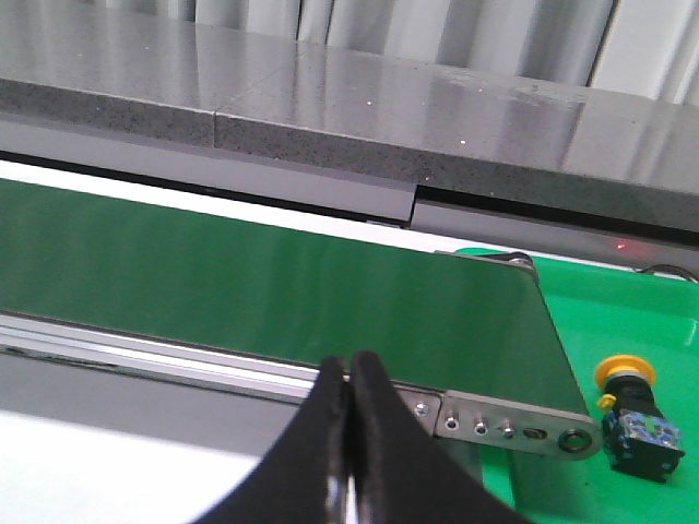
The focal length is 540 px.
Prompt: The green conveyor belt @ (273, 284): left or right of the hand?
Response: left

Prompt: The button @ (635, 421): left or right of the hand?
Response: right

Prompt: The bright green tray @ (612, 316): left or right of the hand?
Response: right

Prompt: how far up or down should you move the gripper, in its own frame, to line up on the button @ (635, 421)?
Response: 14.5 centimetres down

